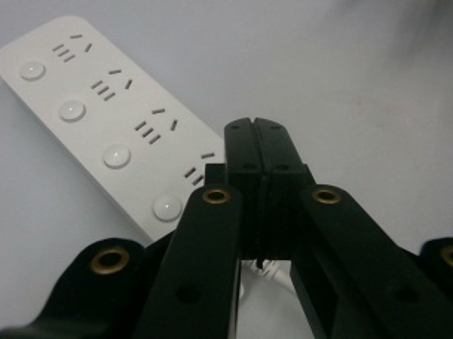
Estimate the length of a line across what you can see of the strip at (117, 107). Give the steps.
True size ≈ 6.7 cm
Edges: (72, 153), (149, 75)
Size in pixels = sqrt((149 - 72)^2 + (153 - 75)^2) = 110 px
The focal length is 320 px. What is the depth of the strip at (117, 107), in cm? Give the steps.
Depth = focal length * true size / size in pixels = 320 * 6.7 / 110 = 19.5 cm
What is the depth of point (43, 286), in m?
0.18
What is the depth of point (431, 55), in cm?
27.4
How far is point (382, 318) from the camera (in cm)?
4.7
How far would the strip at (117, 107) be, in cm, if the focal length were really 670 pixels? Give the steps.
Depth = focal length * true size / size in pixels = 670 * 6.7 / 110 = 40.8 cm
